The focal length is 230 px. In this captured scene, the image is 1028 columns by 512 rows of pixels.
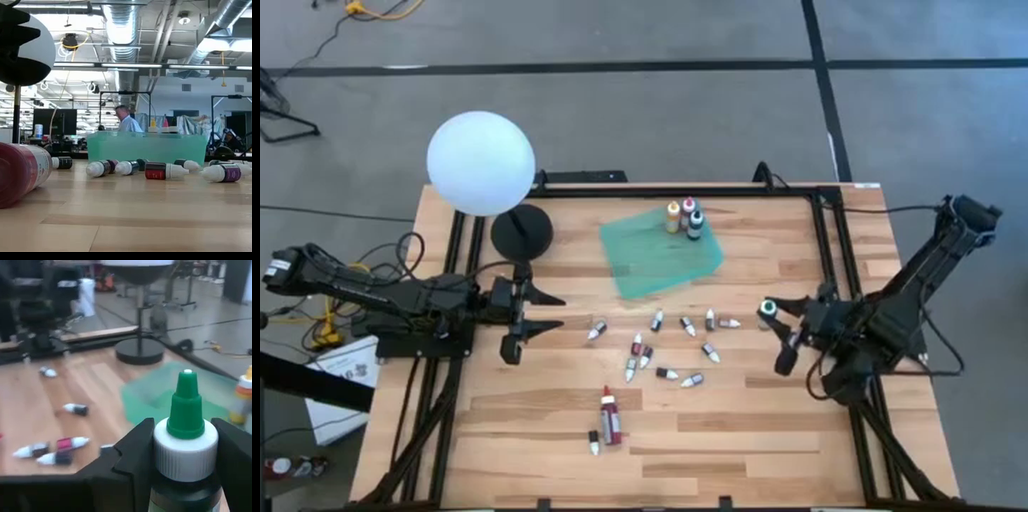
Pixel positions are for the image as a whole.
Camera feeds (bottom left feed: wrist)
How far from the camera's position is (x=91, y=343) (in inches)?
30.03

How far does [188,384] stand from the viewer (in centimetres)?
8.4

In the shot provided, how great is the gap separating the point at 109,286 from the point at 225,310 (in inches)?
115.21

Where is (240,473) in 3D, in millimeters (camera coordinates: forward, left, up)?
(68, -37, -28)

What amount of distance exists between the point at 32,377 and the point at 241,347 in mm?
3079

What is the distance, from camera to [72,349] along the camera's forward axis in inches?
28.76

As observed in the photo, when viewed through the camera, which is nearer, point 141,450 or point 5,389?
point 141,450

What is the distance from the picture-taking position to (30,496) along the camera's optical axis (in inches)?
1.52

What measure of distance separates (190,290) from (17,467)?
17.952 feet

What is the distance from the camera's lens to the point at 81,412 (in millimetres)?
460

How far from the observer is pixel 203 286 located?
491.3 cm

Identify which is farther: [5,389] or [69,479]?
[5,389]

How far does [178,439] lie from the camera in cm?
8.7

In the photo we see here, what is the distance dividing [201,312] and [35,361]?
14.798 feet

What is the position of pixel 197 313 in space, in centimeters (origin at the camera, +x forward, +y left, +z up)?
(445.6, -144.1, 147.2)

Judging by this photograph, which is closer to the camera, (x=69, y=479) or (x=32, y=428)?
(x=69, y=479)

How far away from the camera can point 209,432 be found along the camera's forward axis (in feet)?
0.289
